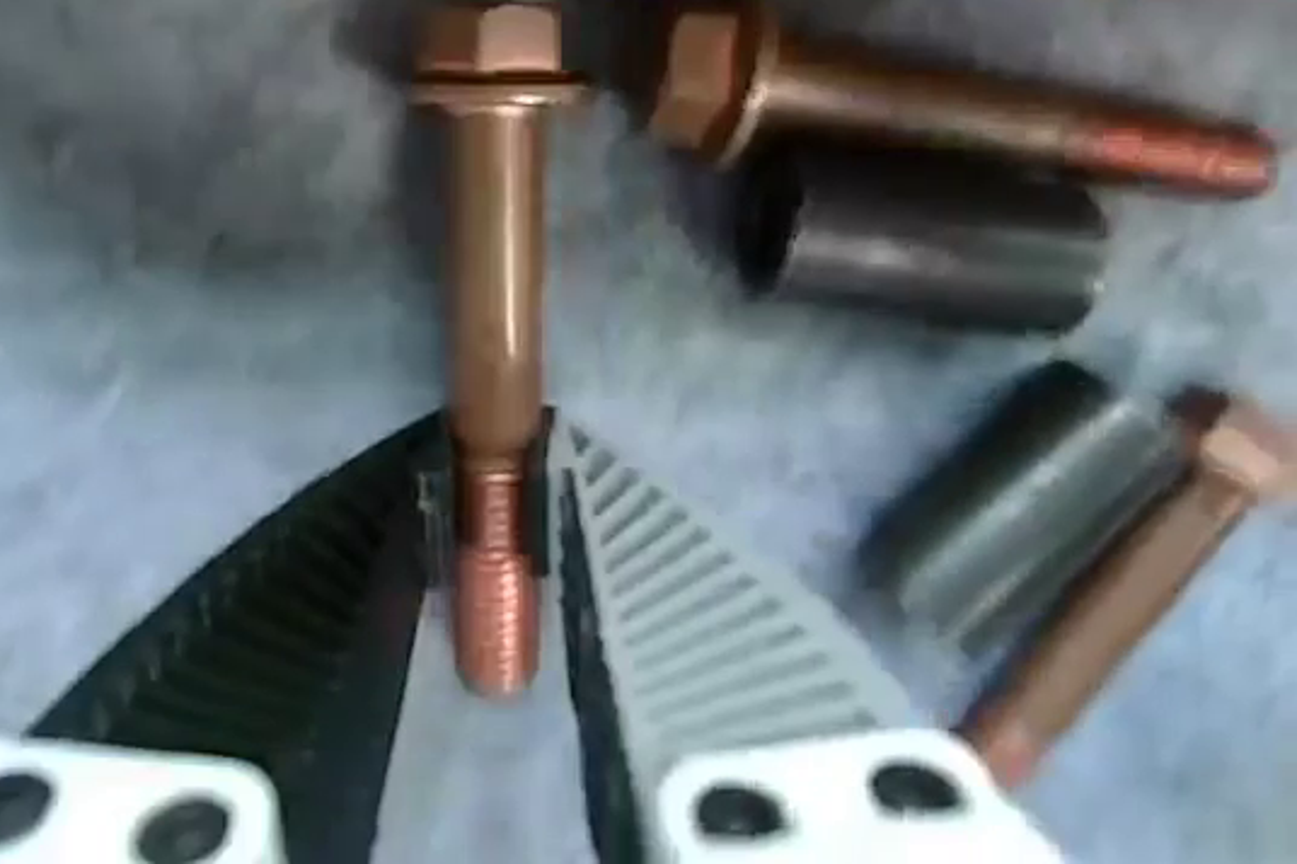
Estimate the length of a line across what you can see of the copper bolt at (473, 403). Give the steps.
Real size ≈ 6.8 cm
Edges: (455, 647), (503, 5)
Size in pixels = √((503 - 455)² + (647 - 5)²) = 644 px
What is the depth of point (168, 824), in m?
0.07
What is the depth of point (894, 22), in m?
0.12
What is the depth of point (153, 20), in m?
0.11
